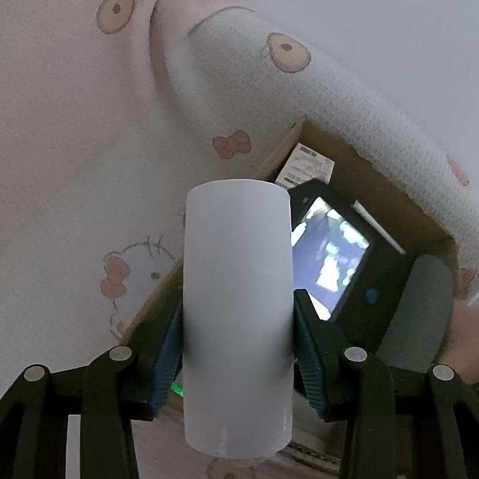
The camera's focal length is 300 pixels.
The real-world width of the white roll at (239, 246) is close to 4 cm.
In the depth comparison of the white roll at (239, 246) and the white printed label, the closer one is the white roll.
